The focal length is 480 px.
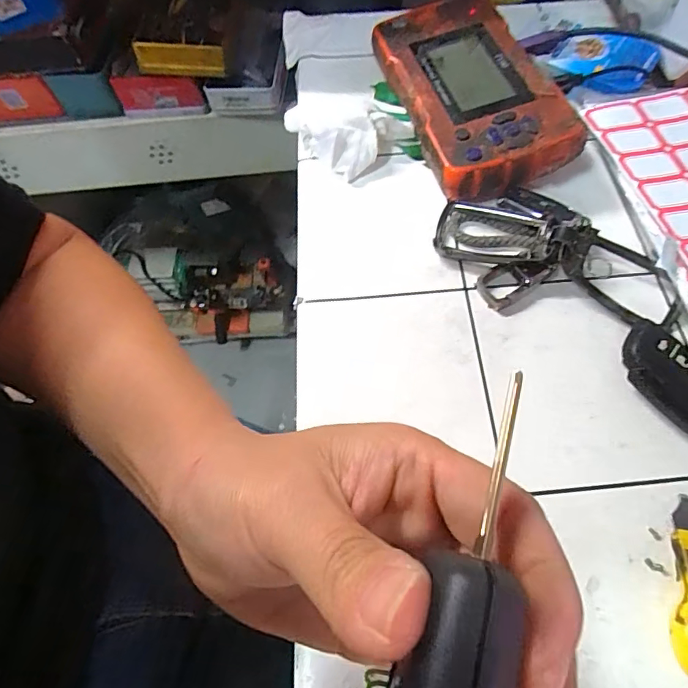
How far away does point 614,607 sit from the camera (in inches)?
8.47

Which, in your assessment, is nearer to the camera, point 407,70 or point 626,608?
point 626,608

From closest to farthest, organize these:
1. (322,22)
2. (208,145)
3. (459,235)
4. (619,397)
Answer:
(619,397), (459,235), (322,22), (208,145)

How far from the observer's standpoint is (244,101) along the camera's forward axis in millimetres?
557

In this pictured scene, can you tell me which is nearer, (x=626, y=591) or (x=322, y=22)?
(x=626, y=591)

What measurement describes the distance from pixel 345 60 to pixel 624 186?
0.832 feet

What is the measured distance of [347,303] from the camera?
0.961 ft

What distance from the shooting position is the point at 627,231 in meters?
0.303

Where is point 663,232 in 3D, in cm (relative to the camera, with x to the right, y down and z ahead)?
(18.6, -6.5, 25.8)

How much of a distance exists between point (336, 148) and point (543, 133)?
13.8cm

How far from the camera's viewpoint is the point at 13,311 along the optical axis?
24.7 centimetres

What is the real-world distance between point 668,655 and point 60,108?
2.466ft

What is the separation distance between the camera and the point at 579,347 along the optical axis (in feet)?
0.872

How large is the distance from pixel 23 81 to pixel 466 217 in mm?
552

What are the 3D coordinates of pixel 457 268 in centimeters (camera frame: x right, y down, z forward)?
(7.2, -4.8, 29.4)

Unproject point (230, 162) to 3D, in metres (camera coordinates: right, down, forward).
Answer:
(-0.149, -0.244, 0.638)

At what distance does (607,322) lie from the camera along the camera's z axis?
0.270m

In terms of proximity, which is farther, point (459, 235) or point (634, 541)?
point (459, 235)

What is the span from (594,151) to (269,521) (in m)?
0.329

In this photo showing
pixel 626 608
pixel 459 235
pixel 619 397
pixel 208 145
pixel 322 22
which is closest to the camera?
pixel 626 608

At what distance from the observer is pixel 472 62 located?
1.050 feet

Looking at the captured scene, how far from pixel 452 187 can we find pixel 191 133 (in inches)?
16.96

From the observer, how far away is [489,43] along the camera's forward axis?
0.322m
